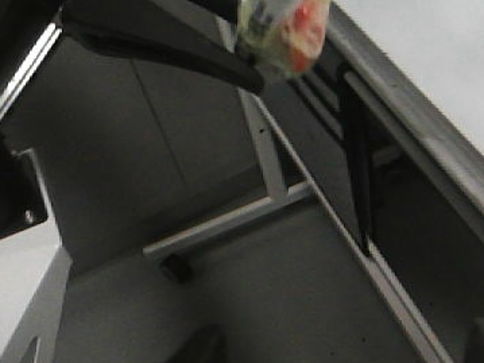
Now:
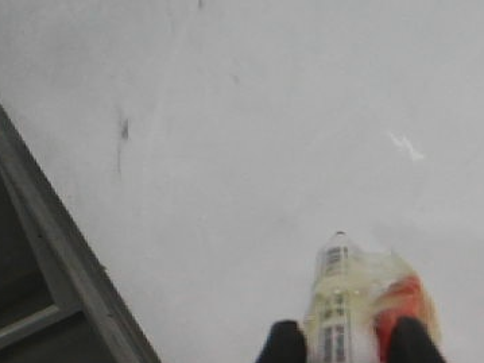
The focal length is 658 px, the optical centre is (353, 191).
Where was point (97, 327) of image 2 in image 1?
[384, 95]
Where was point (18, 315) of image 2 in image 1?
[240, 204]
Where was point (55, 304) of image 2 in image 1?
[269, 194]
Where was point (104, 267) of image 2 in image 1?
[387, 52]
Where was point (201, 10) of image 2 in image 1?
out of view
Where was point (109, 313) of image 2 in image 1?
[394, 84]
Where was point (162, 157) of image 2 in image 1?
out of view
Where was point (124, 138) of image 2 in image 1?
out of view
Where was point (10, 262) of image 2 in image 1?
[236, 155]
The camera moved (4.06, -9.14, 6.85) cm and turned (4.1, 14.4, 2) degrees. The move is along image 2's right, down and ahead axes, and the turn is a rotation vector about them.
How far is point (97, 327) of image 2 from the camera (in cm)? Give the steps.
Same point in image 1: (384, 95)
Lens distortion: small
With the camera's turn undone = (384, 95) rotated by (-4.1, -14.4, -2) degrees = (214, 143)
Shift in y = 143 - 327 = -184 px
Pixels from centre = 143 - 191 = -48 px
Depth = (focal length · move down - pixels from centre · move ahead) / shift = (658 · (-9.14) - (-48) · 6.85) / (-184) = (-6014.12 - (-328.8)) / (-184) = -5685.32 / (-184) = 30.9 cm
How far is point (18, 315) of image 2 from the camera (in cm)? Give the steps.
Same point in image 1: (240, 204)
Lens distortion: small
With the camera's turn undone = (240, 204) rotated by (-4.1, -14.4, -2) degrees = (59, 262)
Shift in y = 262 - 315 = -53 px
Pixels from centre = 262 - 191 = 71 px
Depth = (focal length · move down - pixels from centre · move ahead) / shift = (658 · (-9.14) - 71 · 6.85) / (-53) = (-6014.12 - 486.35) / (-53) = -6500.47 / (-53) = 122.7 cm
